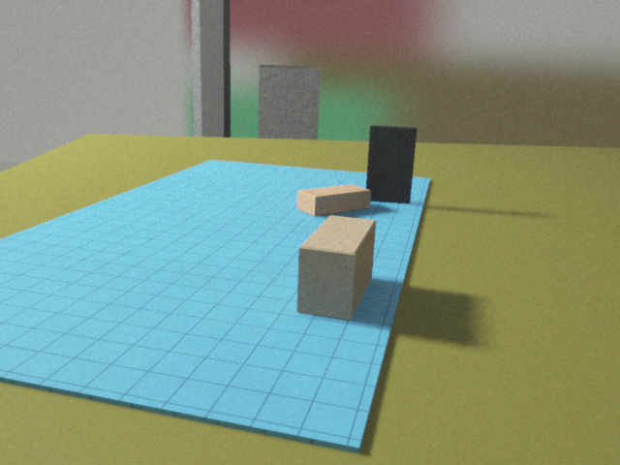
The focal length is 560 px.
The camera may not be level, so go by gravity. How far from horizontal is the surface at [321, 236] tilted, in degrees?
0

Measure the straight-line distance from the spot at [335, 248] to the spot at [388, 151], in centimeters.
24

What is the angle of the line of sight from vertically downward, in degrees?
73

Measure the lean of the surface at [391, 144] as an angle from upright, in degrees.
0

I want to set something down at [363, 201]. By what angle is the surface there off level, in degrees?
90

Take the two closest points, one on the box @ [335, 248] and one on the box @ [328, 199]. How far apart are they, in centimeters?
12

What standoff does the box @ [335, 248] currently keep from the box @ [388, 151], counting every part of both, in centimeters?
18

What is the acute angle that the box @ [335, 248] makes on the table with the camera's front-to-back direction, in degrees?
15

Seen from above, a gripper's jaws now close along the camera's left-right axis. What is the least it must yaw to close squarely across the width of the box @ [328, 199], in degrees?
55

